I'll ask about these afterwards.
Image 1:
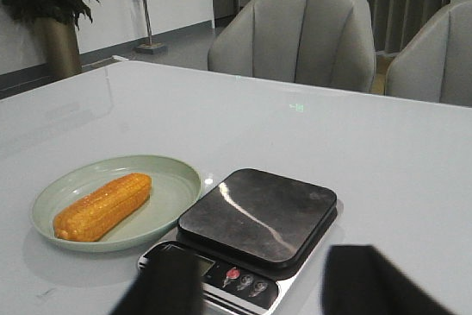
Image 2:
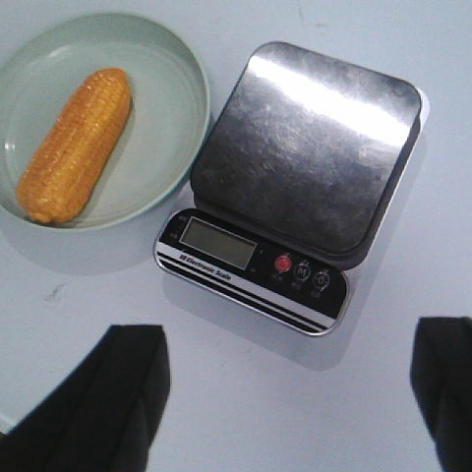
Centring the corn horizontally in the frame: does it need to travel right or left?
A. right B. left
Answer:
A. right
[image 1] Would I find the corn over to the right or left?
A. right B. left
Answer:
B. left
